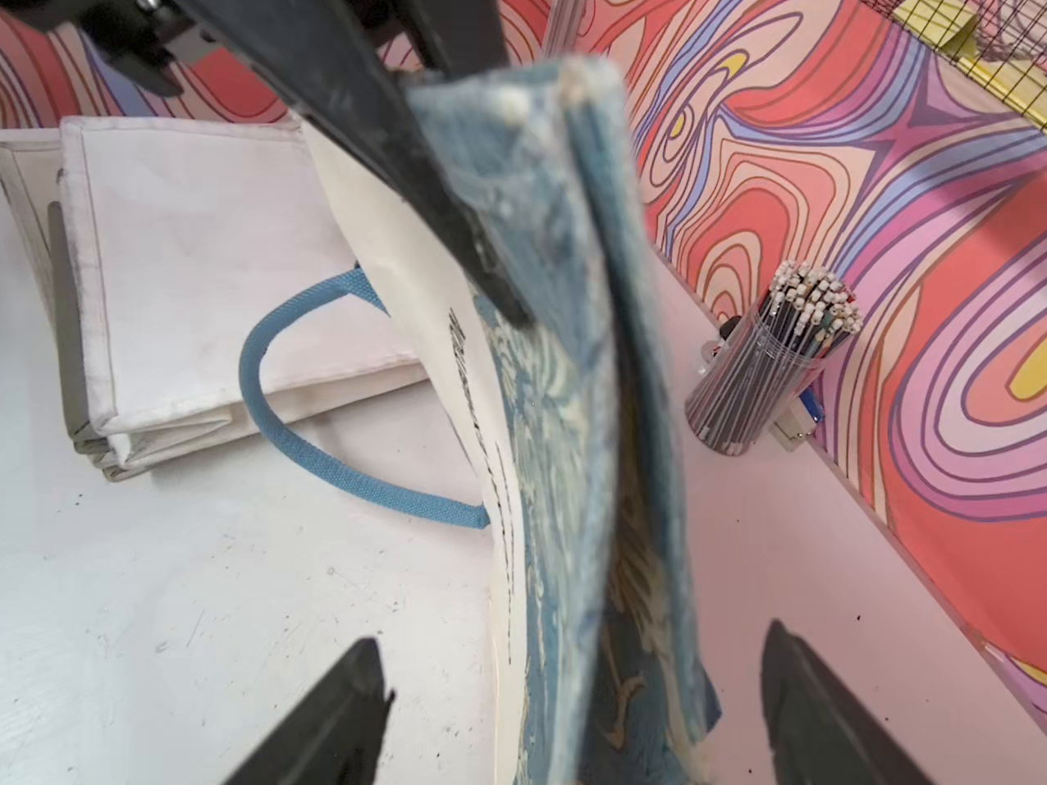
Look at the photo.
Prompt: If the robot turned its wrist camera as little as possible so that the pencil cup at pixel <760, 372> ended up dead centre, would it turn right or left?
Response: Right

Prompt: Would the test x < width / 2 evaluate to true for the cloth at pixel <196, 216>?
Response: Yes

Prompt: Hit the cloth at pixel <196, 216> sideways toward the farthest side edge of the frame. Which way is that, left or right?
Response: Right

